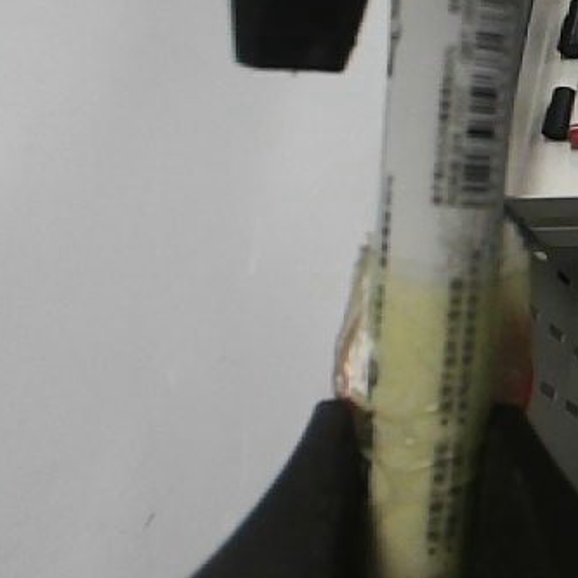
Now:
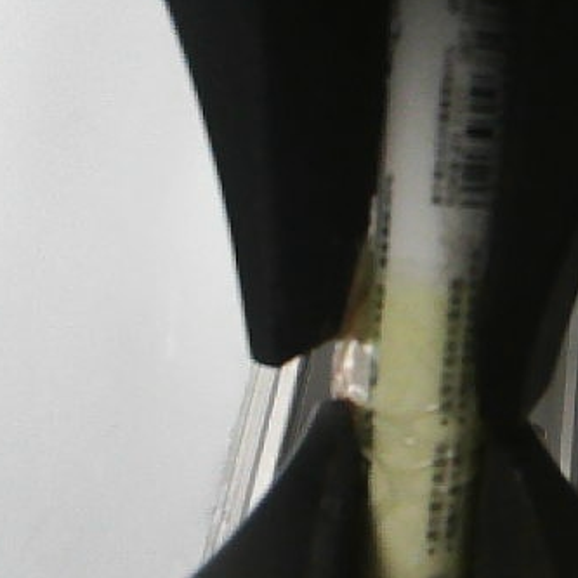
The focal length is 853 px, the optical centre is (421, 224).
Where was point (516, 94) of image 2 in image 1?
moved
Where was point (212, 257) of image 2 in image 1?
[313, 198]
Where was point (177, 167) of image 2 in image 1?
[279, 107]
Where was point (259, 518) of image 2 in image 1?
on the gripper
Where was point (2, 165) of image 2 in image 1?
[111, 102]
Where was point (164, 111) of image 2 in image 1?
hidden
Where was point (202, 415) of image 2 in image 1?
[303, 354]
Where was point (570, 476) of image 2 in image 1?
out of view
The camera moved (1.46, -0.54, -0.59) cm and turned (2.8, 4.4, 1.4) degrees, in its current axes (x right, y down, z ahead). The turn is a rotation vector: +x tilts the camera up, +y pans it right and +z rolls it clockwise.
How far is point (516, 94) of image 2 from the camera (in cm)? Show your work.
Same point in image 1: it moved, so can't triangulate
Estimated depth ≈ 9.0 cm
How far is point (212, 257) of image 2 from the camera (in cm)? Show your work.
Same point in image 1: (313, 198)
Lens distortion: small
With the camera's turn undone = (313, 198) rotated by (-2.8, -4.4, -1.4) degrees = (246, 243)
Parallax in x = 246 - 212 = 34 px
Pixels from centre = 246 - 421 = -175 px
Depth = (focal length · move right - pixels from centre · move ahead) / parallax = (853 · 1.46 - (-175) · (-0.59)) / 34 = (1245.38 - 103.25) / 34 = 1142.13 / 34 = 33.6 cm
